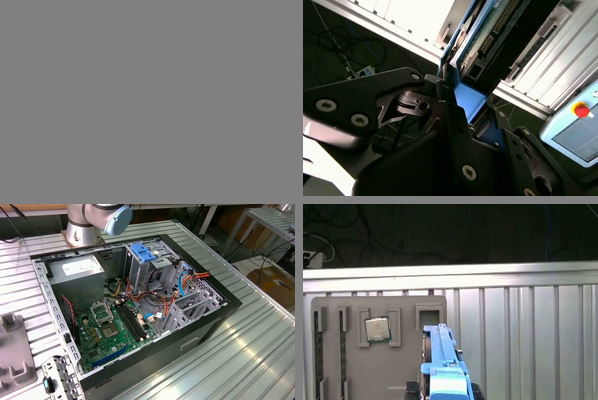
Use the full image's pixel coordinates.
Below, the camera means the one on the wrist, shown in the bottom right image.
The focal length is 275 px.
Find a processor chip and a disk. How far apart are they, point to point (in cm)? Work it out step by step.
Processor chip: at (378, 329), depth ≈ 41.1 cm
Disk: at (441, 358), depth ≈ 16.9 cm
Offset across the image ≈ 8.3 cm
Depth offset = 41.1 - 16.9 = 24.2 cm
Total distance = √(offset across the image² + depth offset²) = √(8.3² + 24.2²) = 25.6 cm
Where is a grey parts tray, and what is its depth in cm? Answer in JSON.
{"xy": [343, 361], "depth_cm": 41.2}
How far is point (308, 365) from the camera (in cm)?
43.0
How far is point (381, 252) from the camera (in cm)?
126.9
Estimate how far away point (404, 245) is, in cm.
127.1
